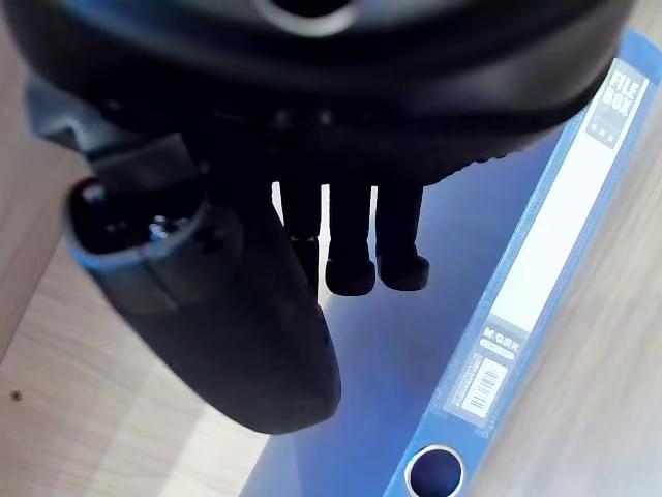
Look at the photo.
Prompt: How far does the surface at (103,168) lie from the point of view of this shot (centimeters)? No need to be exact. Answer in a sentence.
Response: Seen from the camera, the surface at (103,168) lies at a depth of 5cm.

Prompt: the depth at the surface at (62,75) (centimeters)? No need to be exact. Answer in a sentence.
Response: The photo places the surface at (62,75) at a depth of 4cm.

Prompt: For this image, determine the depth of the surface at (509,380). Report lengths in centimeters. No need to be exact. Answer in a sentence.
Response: The surface at (509,380) has a depth from the camera of 17cm.

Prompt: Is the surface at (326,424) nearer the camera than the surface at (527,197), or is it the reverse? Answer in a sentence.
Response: Between the surface at (326,424) and the surface at (527,197), the one closer to the camera is the surface at (527,197).

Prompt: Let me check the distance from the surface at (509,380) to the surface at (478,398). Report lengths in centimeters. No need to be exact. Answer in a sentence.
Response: The direct distance between the surface at (509,380) and the surface at (478,398) works out to 2cm.

